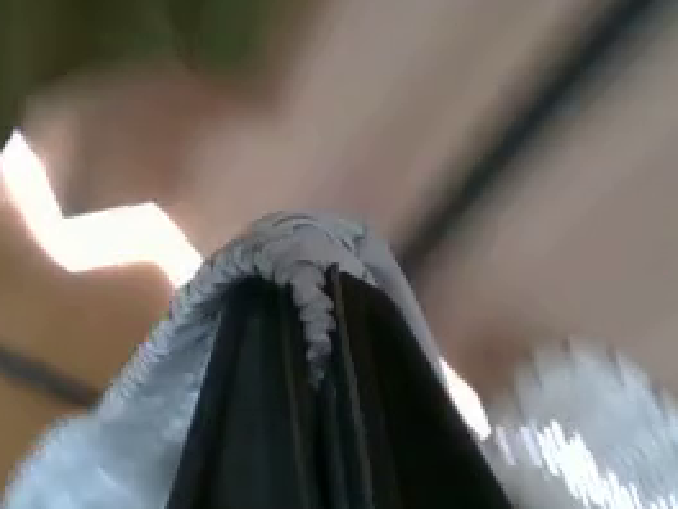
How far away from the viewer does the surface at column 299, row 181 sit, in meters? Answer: 0.781
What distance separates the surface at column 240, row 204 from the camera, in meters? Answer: 0.841
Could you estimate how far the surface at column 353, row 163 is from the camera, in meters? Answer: 0.757
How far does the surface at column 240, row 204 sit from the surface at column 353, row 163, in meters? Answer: 0.142
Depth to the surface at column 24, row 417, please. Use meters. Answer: 0.768
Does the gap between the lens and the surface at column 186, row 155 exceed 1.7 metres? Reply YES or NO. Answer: NO
